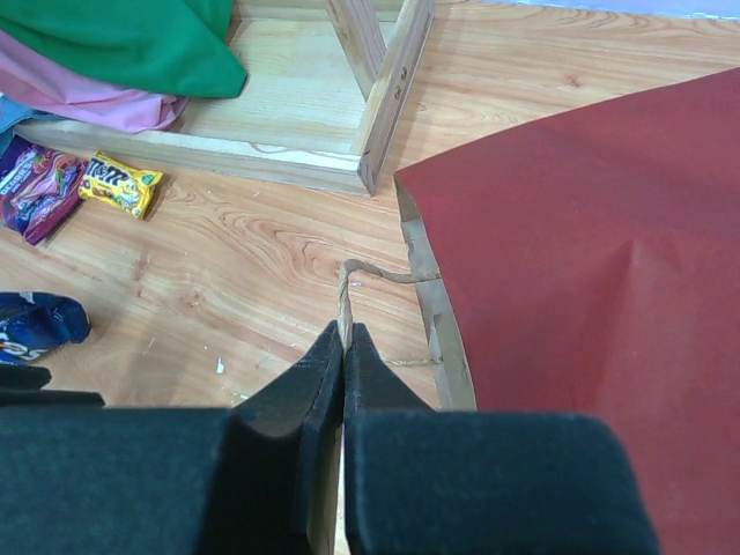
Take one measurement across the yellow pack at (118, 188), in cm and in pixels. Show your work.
True size ≈ 5.1 cm
Endpoints: (112, 205), (126, 166)
Apparent size = √((126 − 112)² + (205 − 166)²) = 41 px
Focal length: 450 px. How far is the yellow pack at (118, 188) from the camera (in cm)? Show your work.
Distance = focal length × true size / apparent size = 450 × 5.1 / 41 = 56.0 cm
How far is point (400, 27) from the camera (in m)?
0.45
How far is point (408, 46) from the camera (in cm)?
46.1
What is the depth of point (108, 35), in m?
0.47
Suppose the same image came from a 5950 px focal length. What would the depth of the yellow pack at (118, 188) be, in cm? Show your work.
Distance = focal length × true size / apparent size = 5950 × 5.1 / 41 = 740.1 cm
